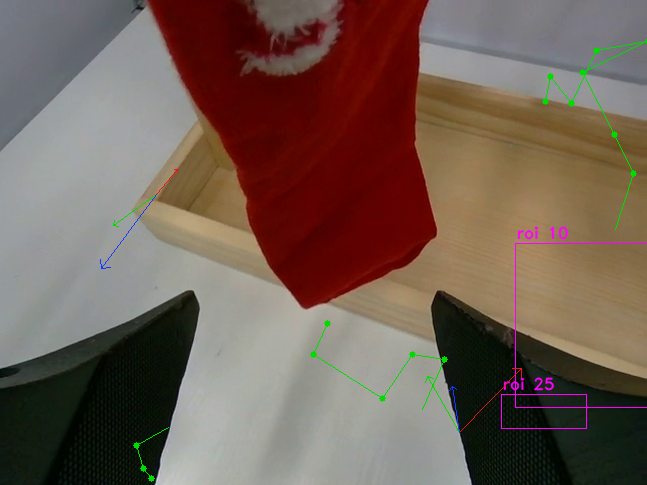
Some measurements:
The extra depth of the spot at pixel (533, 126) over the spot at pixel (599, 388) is 0.30 meters.
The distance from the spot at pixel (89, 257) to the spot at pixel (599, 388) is 0.40 meters.
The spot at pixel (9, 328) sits 0.34 meters from the camera.
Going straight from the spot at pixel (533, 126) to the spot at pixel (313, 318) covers 0.27 meters.
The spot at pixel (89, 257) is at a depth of 0.37 meters.
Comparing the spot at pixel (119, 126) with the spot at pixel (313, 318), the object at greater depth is the spot at pixel (119, 126).
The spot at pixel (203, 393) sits 0.30 meters from the camera.
